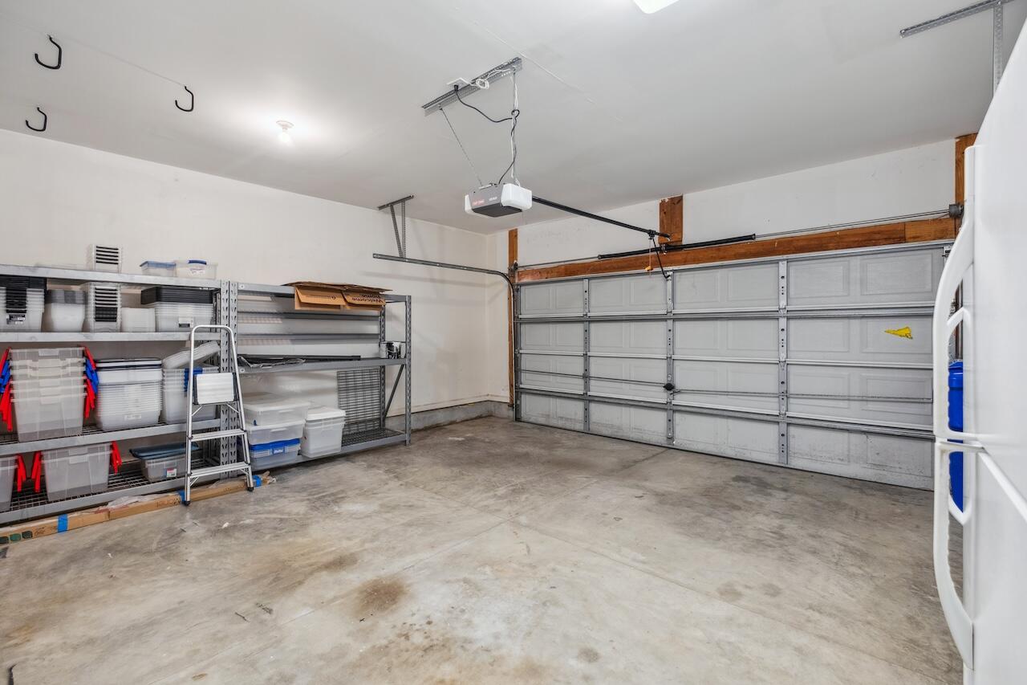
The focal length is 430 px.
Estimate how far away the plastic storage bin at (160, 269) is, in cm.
369.4
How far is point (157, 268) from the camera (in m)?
3.63
